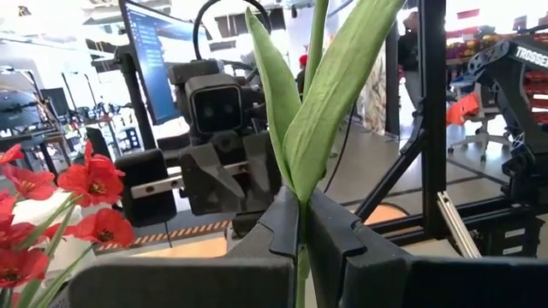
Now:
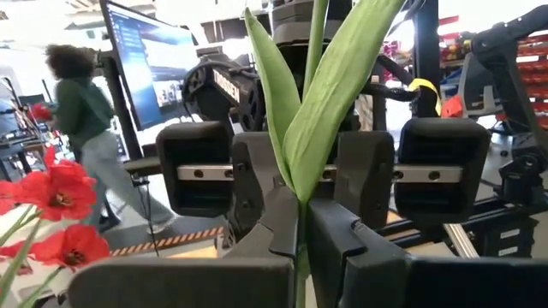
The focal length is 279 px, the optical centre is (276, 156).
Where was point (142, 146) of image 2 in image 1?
[157, 140]
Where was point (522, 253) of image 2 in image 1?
[527, 253]
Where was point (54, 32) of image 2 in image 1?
[72, 27]
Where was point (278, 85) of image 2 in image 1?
moved
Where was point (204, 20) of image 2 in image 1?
[217, 14]
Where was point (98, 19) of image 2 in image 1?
[114, 14]
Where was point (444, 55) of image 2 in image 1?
[461, 50]
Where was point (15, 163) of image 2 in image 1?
[37, 154]
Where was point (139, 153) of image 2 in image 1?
[154, 147]
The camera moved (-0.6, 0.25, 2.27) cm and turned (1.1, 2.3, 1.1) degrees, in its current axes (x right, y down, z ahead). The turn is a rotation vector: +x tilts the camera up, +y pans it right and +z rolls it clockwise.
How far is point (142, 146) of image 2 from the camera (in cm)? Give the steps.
In image 1: (157, 140)
Lens distortion: small
Corrected for the turn = (157, 140) rotated by (-1.1, -2.3, -1.1) degrees = (143, 148)
Parallax in y = 148 − 146 = 2 px, too small to triangulate
Depth ≈ 106.9 cm
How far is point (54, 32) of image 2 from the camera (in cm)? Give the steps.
In image 1: (72, 27)
Lens distortion: small
Corrected for the turn = (72, 27) rotated by (-1.1, -2.3, -1.1) degrees = (54, 34)
Parallax in y = 34 − 32 = 2 px, too small to triangulate
Depth ≈ 398.7 cm
